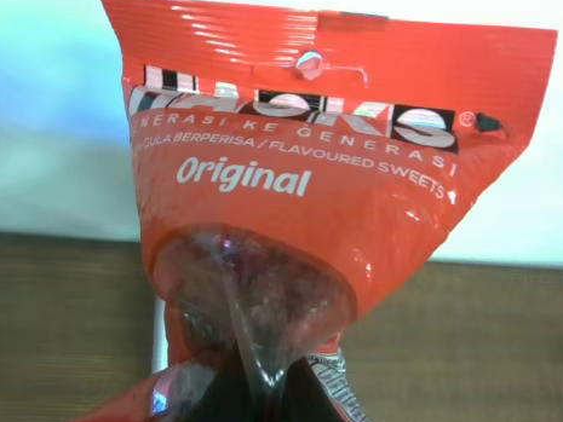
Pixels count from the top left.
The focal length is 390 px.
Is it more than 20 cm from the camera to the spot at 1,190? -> yes
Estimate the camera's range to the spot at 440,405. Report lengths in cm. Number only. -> 29.0
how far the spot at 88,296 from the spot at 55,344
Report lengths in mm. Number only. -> 39
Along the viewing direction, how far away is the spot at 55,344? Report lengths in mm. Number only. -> 276
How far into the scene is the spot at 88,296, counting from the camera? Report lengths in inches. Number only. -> 11.7
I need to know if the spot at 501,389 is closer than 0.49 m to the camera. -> yes
